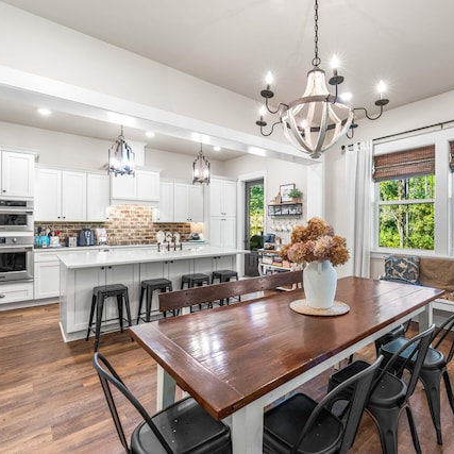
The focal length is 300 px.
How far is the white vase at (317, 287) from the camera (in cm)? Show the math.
Edges: (320, 261), (320, 309)
Real size: about 30.0 cm
Apparent size = 309 - 261 = 48 px
Distance from the camera = focal length * real size / apparent size = 300 * 30.0 / 48 = 187.5 cm
